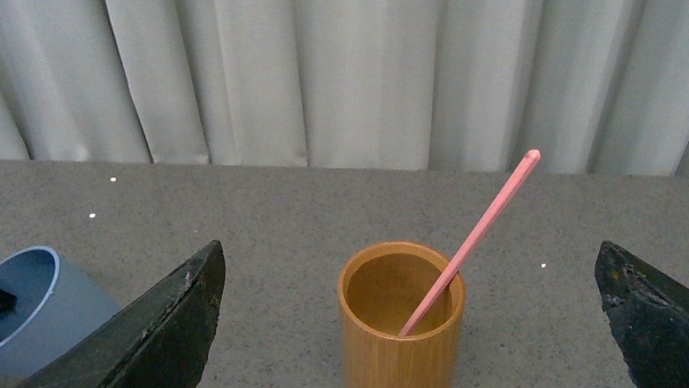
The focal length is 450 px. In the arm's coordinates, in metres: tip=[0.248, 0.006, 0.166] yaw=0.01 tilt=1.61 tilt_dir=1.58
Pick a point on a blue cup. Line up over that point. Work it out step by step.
Blue cup: at (46, 311)
Going straight down, the gripper lands: below the image
Gap right in the image ≈ -0.237 m
Gap up in the image ≈ 0.147 m
Image right, in the arm's axes = (cos(yaw), sin(yaw)) = (cos(0.01), sin(0.01)) = (1.000, 0.010)
Image up, in the arm's axes = (-sin(yaw), cos(yaw)) = (-0.010, 1.000)
Move = gap right × image right + gap up × image up = -0.237 × (1.000, 0.010) + 0.147 × (-0.010, 1.000) = (-0.238, 0.145) m
New position = tip + move = (0.248, 0.006) + (-0.238, 0.145) = (0.010, 0.151) m
Length of the move = √((-0.238)² + 0.145²) = 0.279 m
Lined up before the move (within 0.02 m)? 0.279 ≥ 0.02, so no
